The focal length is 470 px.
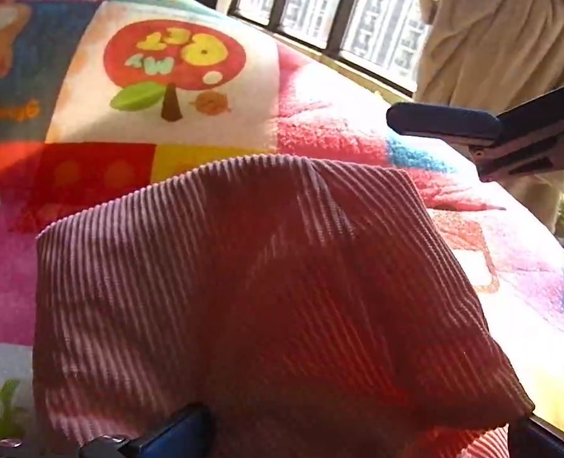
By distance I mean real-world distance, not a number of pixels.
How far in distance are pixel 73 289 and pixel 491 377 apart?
0.441 feet

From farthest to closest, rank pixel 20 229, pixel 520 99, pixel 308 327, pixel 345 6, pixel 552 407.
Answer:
pixel 345 6 > pixel 520 99 > pixel 20 229 > pixel 552 407 > pixel 308 327

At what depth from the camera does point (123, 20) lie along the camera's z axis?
0.425 m

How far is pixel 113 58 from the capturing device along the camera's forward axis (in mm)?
393

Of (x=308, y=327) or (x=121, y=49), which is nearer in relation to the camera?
(x=308, y=327)

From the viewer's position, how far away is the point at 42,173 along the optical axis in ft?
1.097

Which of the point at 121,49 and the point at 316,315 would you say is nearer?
the point at 316,315

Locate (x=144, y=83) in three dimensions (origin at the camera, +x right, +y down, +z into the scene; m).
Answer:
(-0.121, -0.128, 0.385)

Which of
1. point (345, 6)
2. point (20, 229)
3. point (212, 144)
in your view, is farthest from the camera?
point (345, 6)

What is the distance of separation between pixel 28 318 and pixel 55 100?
0.215 meters

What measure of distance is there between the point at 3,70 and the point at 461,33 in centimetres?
82.3

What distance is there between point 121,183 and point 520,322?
314mm

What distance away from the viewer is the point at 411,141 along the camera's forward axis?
0.414 meters

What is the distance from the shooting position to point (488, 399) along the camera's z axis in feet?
0.376

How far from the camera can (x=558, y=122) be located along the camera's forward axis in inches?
7.28

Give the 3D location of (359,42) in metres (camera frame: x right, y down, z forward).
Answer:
(0.438, -1.175, 2.752)

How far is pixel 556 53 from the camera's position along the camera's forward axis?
793mm

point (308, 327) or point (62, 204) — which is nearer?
point (308, 327)

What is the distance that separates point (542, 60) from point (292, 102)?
0.682 m

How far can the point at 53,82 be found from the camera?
1.216 ft

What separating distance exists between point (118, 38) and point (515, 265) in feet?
1.348

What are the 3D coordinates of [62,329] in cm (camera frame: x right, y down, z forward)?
(-7.3, 3.0, 14.0)

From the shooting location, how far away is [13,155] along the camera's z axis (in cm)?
33.7
